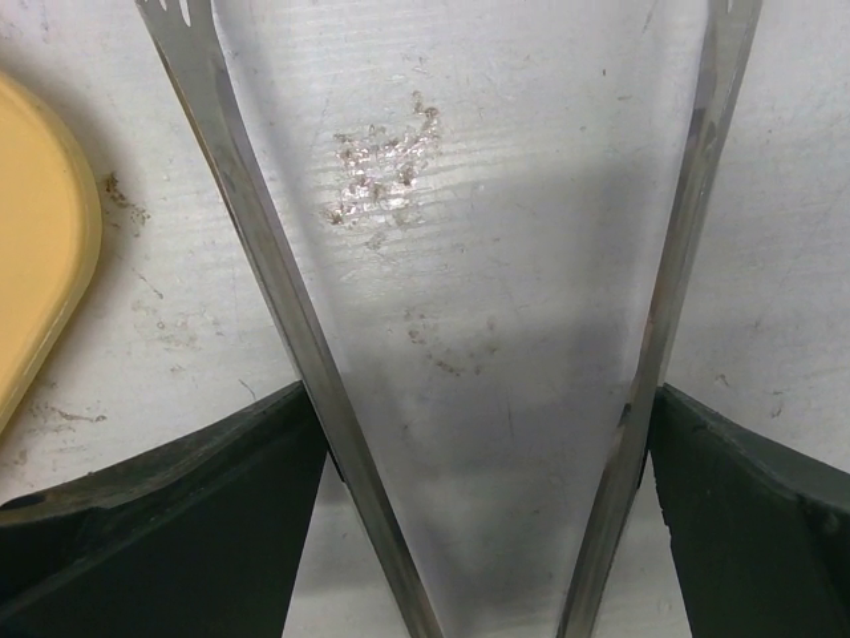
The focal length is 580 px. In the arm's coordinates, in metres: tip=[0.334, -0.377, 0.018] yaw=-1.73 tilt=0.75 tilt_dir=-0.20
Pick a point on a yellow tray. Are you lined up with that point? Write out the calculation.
Yellow tray: at (21, 213)
Spot straight below the gripper: (481, 388)
Offset right in the picture ≈ -0.114 m
Offset up in the picture ≈ 0.045 m
Picture right, in the arm's axes = (cos(yaw), sin(yaw)) = (cos(-1.73), sin(-1.73)) = (-0.159, -0.987)
Picture up, in the arm's axes = (-sin(yaw), cos(yaw)) = (0.987, -0.159)
Move = offset right × picture right + offset up × picture up = -0.114 × (-0.159, -0.987) + 0.045 × (0.987, -0.159) = (0.063, 0.105) m
New position = tip + move = (0.334, -0.377) + (0.063, 0.105) = (0.397, -0.272) m
Distance to move = √(0.063² + 0.105²) = 0.122 m
Lined up (within 0.02 m)? 0.122 ≥ 0.02, so no
